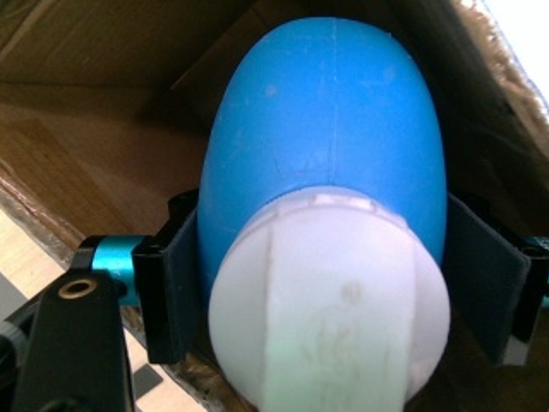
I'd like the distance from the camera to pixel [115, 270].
7.4 cm.
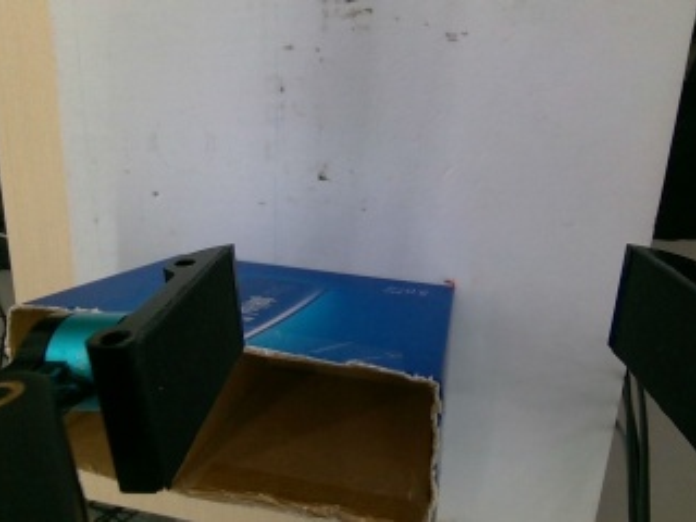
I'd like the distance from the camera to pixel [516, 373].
38.5 cm.
